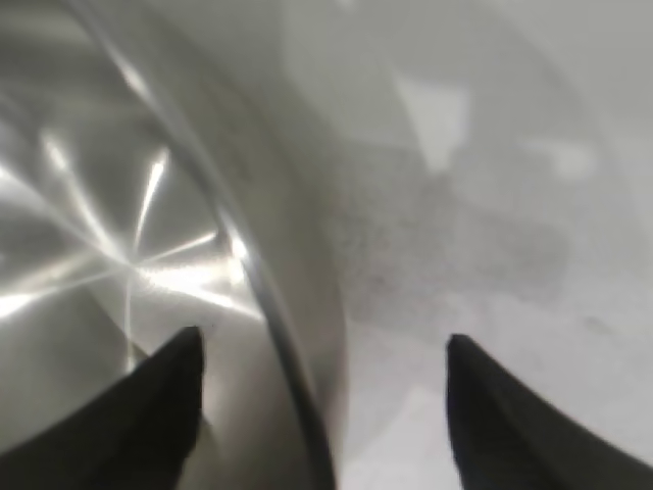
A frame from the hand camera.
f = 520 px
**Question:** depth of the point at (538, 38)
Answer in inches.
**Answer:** 6.0 inches

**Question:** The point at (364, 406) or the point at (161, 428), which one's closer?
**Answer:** The point at (161, 428)

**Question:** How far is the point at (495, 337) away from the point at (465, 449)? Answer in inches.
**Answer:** 3.1 inches

